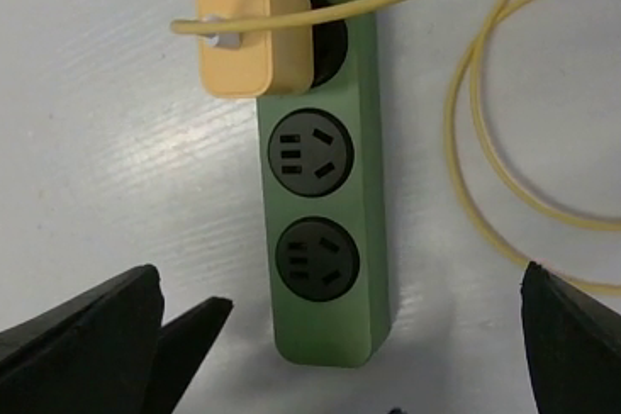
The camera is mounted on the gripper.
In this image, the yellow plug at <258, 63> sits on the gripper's left.
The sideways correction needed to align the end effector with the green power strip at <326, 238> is one centimetre to the left.
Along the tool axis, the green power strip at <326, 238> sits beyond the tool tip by eight centimetres.
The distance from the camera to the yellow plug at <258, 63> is twenty-two centimetres.
